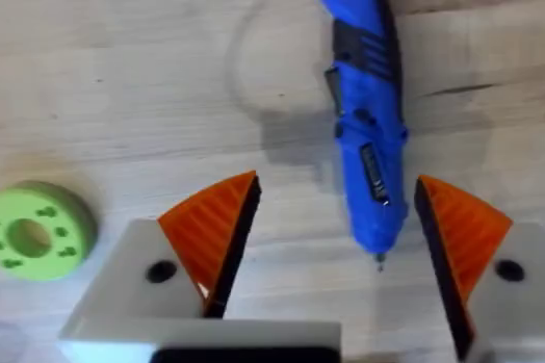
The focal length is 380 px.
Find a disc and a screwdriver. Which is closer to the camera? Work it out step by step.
Disc: at (32, 229), depth ≈ 33.3 cm
Screwdriver: at (366, 135), depth ≈ 27.1 cm
Depths: 27.1 < 33.3
Closer to the camera: screwdriver
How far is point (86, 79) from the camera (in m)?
0.30
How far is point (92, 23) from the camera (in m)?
0.28
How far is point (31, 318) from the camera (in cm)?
37.0
